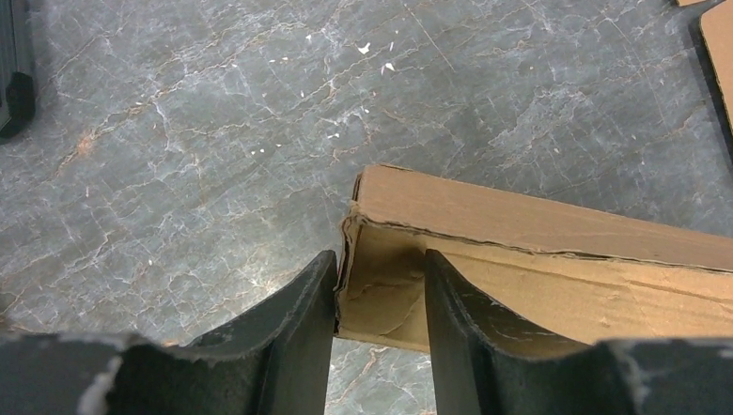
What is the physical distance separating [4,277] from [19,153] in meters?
0.094

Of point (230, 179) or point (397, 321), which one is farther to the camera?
point (230, 179)

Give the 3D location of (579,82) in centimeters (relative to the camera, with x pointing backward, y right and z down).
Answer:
(-34.2, 18.4, -10.9)

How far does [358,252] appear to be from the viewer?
14.3cm

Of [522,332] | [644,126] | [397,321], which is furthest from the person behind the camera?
[644,126]

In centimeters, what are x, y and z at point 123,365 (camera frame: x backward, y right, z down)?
(-3.5, -2.1, 1.4)

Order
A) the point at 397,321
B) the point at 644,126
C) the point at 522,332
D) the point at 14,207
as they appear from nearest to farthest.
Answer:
the point at 522,332, the point at 397,321, the point at 14,207, the point at 644,126

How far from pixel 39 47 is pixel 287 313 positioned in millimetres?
361

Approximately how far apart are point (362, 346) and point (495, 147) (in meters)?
0.196

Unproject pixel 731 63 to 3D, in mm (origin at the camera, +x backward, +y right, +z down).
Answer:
(-338, 319, -126)

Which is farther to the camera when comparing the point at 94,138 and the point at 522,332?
the point at 94,138

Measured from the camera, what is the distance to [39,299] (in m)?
0.314

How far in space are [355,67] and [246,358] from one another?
306mm

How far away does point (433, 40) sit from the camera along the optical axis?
1.107 feet

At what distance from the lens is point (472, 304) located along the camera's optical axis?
92mm

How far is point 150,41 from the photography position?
327 millimetres

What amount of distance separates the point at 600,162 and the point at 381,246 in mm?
283

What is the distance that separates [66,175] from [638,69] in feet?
1.576

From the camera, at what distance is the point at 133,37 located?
12.85 inches

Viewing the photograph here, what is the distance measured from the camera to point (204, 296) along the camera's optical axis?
1.048ft

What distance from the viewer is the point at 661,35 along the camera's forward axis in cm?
34.8

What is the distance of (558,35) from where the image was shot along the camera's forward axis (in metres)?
0.343
